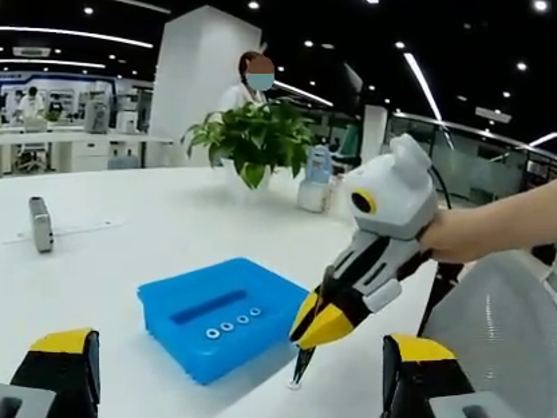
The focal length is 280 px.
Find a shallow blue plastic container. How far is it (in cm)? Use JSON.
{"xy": [216, 316], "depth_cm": 33.0}
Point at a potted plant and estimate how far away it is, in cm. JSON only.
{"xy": [257, 140], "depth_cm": 73.7}
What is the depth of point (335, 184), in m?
0.832
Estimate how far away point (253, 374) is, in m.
0.246
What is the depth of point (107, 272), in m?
0.384
